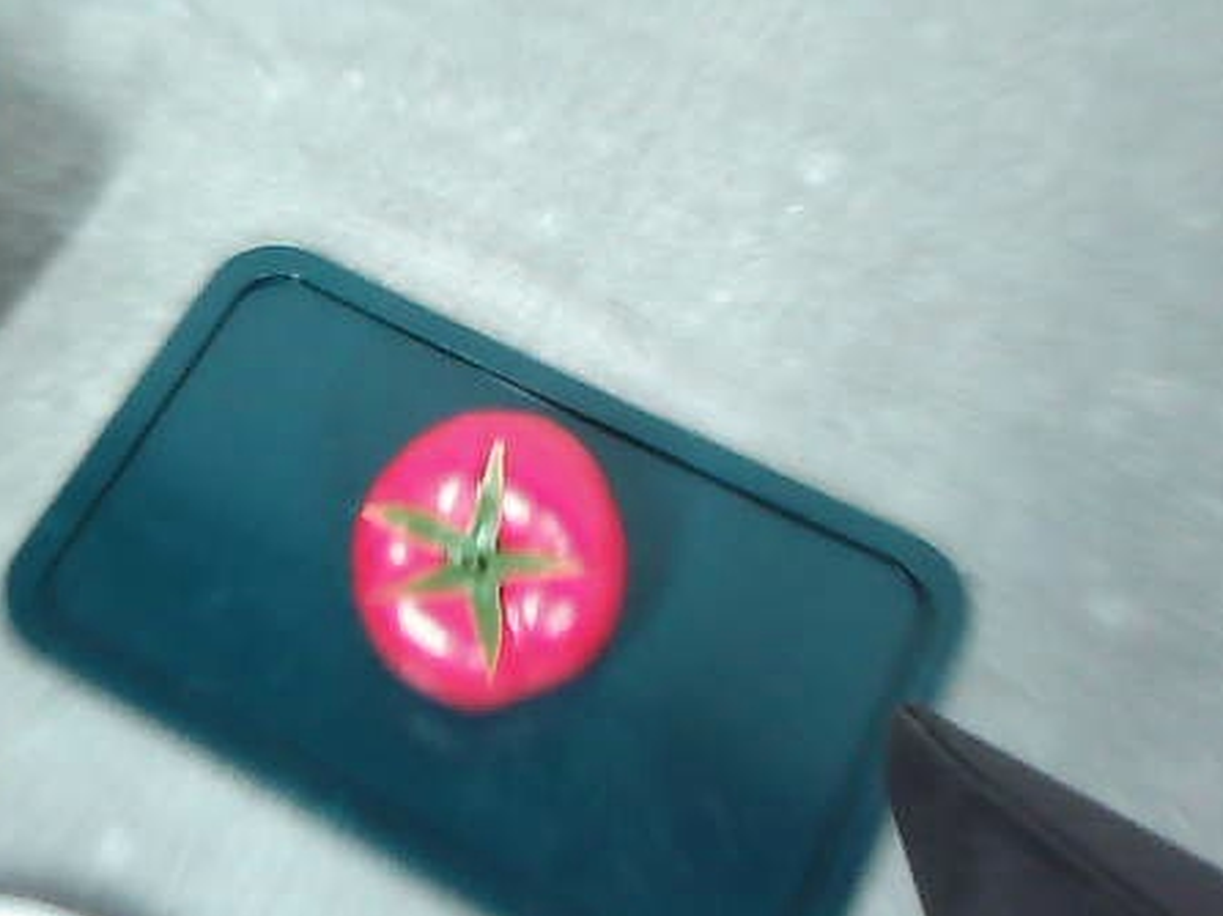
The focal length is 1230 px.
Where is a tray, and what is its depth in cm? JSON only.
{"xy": [204, 538], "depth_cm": 39.1}
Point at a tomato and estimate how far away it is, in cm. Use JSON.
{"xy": [489, 558], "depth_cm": 31.4}
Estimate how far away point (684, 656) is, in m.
0.371
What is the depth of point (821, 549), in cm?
38.3
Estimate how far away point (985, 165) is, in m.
0.437
